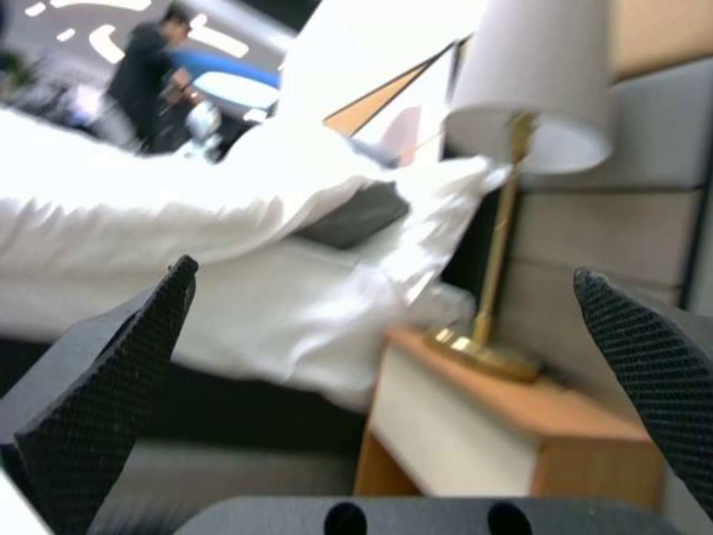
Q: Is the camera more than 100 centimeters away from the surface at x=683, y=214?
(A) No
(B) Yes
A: A
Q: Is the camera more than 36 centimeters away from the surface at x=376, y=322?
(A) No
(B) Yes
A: B
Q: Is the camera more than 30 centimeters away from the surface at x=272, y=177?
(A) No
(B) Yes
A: B
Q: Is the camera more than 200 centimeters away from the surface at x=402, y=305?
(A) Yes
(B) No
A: B
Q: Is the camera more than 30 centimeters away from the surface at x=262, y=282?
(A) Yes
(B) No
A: A
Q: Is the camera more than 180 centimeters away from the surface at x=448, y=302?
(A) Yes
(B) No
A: B
